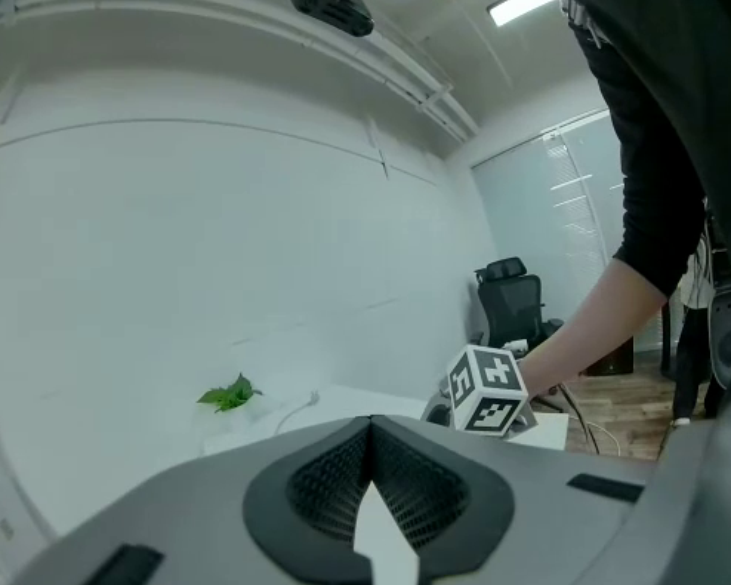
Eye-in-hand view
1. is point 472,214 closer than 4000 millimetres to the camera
Yes.
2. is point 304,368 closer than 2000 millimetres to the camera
Yes.
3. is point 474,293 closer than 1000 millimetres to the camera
No.
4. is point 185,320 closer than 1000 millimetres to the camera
Yes.
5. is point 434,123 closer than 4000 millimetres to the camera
Yes.
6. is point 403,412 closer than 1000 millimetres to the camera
Yes.
